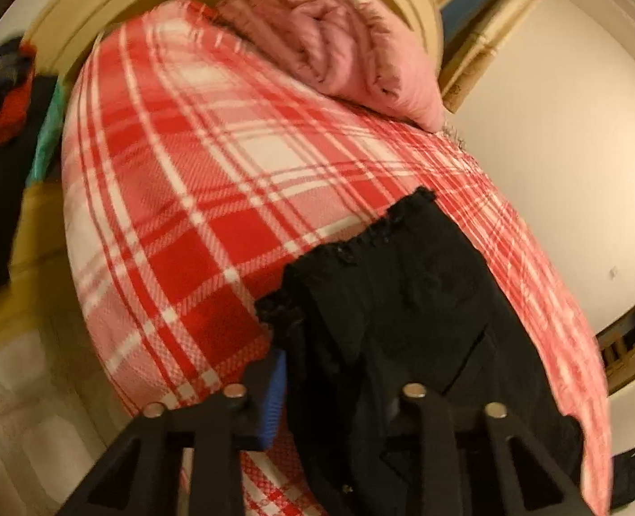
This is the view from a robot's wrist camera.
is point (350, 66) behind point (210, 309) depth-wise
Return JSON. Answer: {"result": true}
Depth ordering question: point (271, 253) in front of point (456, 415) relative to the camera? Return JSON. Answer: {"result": false}
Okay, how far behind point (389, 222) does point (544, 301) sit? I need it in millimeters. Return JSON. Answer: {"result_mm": 277}
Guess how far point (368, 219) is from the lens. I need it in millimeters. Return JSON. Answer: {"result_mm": 201}
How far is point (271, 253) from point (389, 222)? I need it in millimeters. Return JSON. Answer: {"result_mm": 67}
